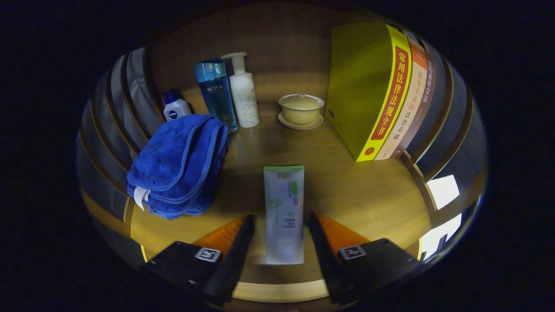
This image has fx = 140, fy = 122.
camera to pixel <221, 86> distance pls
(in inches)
About 8.0 in.

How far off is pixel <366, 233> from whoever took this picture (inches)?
The camera is 5.4 in from pixel <366, 233>.

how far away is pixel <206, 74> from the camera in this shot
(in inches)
6.7 in.

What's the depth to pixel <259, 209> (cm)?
I'd say 17.3 cm.

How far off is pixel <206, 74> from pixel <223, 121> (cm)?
Looks like 11.8 cm.

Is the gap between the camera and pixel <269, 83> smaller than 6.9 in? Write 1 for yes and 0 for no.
0

